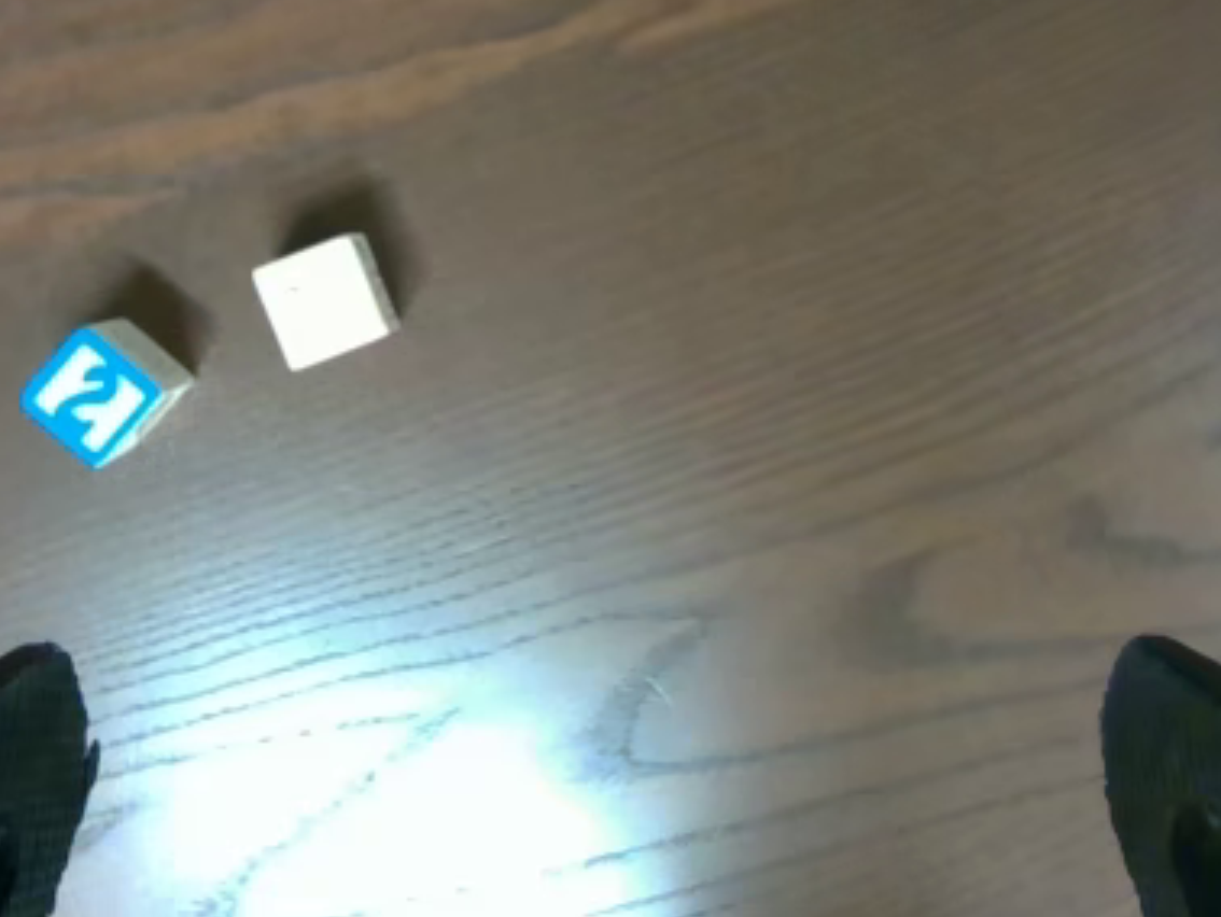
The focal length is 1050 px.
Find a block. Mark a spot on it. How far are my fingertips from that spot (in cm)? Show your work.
Where the fingertips would meet: pixel (575, 722), depth ≈ 9.5 cm
Block: pixel (324, 298), depth ≈ 29.2 cm
Forward = object depth − fingertip depth = 29.2 − 9.5 = 19.7 cm
Right of the fingertips ≈ -7.0 cm
Down from the fingertips ≈ -4.6 cm
Total distance = √(forward² + right² + down²) = √(19.7² + (-7.0)² + (-4.6)²) = 21.4 cm
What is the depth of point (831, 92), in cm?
32.6
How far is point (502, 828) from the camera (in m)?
0.342
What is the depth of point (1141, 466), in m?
0.343
